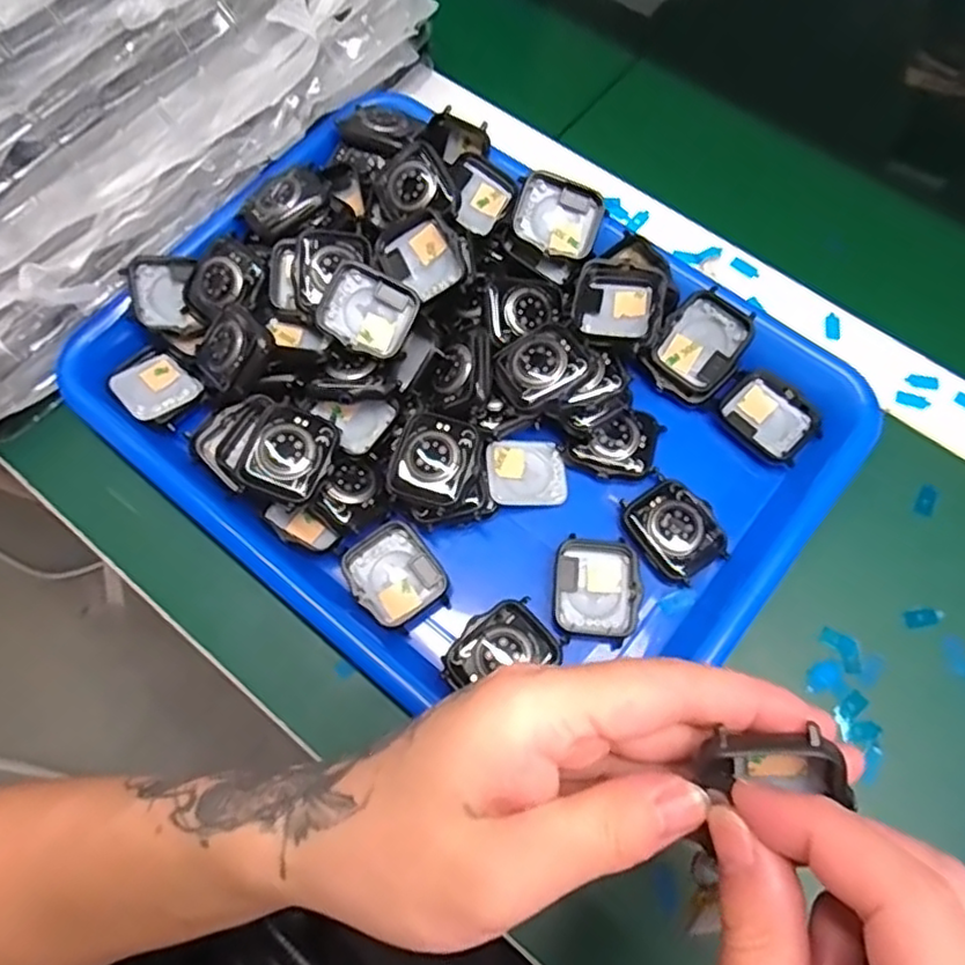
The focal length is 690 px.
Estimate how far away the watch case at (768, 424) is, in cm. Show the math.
Edges: (733, 385), (802, 448)
Real size ~ 4.6 cm
Size in the image = sqrt((802 - 733)**2 + (448 - 385)**2) = 93 px
Distance = focal length * real size / size in the image = 690 * 4.6 / 93 = 34.1 cm
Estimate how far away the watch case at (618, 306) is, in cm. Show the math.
Edges: (571, 301), (663, 301)
Real size ~ 4.4 cm
Size in the image = 663 - 571 = 92 px
Distance = focal length * real size / size in the image = 690 * 4.4 / 92 = 33.0 cm
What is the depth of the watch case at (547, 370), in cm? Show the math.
Edges: (502, 395), (582, 343)
Real size ~ 4.4 cm
Size in the image = sqrt((582 - 502)**2 + (395 - 343)**2) = 95 px
Distance = focal length * real size / size in the image = 690 * 4.4 / 95 = 32.0 cm
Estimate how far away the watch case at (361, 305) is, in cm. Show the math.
Edges: (324, 292), (407, 336)
Real size ~ 4.5 cm
Size in the image = sqrt((407 - 324)**2 + (336 - 292)**2) = 94 px
Distance = focal length * real size / size in the image = 690 * 4.5 / 94 = 33.0 cm
